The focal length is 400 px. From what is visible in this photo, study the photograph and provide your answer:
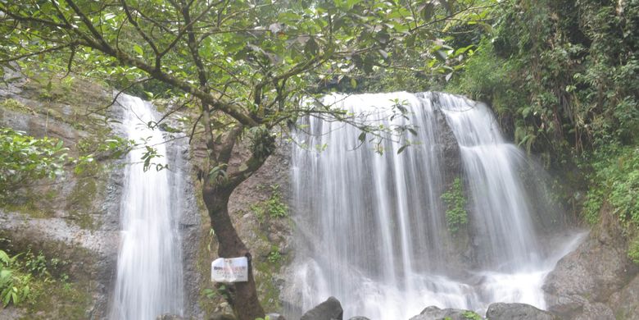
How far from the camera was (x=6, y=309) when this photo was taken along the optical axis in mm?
4602

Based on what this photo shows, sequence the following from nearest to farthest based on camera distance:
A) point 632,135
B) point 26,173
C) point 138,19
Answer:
1. point 138,19
2. point 26,173
3. point 632,135

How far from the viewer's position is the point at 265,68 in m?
3.14

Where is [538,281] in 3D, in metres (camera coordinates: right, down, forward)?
(3.72, 2.05, 6.75)

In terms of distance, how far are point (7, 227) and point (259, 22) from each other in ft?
15.4

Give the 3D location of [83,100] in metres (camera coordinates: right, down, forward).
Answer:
(-4.41, -1.11, 7.42)

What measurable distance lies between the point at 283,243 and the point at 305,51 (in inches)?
198

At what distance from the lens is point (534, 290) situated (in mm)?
6523

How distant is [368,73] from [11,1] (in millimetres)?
2289

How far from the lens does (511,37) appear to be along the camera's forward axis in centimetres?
841

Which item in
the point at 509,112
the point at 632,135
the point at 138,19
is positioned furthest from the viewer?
the point at 509,112

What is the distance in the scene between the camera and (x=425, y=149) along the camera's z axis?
28.3 ft

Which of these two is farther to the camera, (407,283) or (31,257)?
(407,283)

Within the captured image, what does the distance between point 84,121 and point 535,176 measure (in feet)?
29.3

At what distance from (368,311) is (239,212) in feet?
8.87

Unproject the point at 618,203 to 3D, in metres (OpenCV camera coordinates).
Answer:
(4.54, 0.67, 6.05)

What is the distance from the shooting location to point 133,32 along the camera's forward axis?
3.86m

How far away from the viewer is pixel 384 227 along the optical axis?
7.88 m

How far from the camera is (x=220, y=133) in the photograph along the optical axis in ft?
12.8

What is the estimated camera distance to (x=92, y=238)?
223 inches

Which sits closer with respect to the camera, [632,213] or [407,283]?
[632,213]

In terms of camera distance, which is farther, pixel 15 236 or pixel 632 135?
pixel 632 135

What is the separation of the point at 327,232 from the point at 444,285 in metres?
2.30
